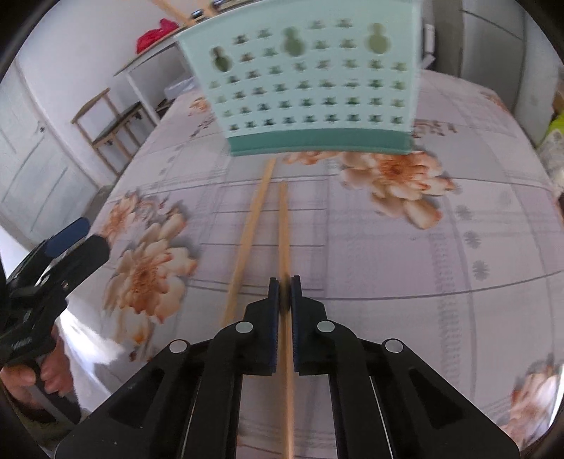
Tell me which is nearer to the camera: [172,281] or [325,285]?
[325,285]

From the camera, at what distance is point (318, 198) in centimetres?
16.9

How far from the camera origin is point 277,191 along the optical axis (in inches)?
7.16

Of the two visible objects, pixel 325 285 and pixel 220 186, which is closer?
pixel 325 285

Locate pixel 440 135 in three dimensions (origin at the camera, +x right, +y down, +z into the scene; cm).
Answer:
(17.4, -11.1, 18.4)

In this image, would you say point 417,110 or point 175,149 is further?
point 175,149

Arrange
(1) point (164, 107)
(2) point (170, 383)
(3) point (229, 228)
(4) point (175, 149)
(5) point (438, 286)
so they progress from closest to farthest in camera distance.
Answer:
(2) point (170, 383), (5) point (438, 286), (3) point (229, 228), (4) point (175, 149), (1) point (164, 107)

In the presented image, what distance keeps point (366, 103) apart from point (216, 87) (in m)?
0.129

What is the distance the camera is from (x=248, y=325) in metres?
0.080

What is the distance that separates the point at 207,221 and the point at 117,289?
12.4cm

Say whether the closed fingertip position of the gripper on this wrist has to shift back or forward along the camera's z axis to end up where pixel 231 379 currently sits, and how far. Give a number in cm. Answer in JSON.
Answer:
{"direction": "back", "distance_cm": 7.5}

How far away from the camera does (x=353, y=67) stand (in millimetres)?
121

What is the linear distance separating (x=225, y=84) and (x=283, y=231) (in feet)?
0.450

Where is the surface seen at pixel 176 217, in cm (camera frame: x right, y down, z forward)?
(-11.0, -1.5, 19.5)

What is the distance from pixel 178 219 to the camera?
193 millimetres

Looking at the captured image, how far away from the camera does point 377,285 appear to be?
4.92 inches

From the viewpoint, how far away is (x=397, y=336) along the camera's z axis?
0.106 meters

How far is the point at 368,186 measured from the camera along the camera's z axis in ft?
0.540

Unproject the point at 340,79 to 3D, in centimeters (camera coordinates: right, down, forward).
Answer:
(4.1, -11.7, 13.3)

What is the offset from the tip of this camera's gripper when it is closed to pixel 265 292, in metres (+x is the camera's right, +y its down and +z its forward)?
(-0.015, 0.002, 0.009)

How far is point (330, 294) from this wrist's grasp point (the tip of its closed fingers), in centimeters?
2.5

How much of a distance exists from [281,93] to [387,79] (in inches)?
3.46

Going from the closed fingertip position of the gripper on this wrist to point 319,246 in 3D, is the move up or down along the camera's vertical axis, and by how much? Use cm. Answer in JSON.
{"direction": "up", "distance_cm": 2.7}

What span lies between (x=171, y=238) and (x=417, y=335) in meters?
0.209

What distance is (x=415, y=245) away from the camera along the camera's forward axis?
0.131 metres

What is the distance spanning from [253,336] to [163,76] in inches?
99.79

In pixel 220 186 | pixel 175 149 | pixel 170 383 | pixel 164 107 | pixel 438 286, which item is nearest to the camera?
pixel 170 383
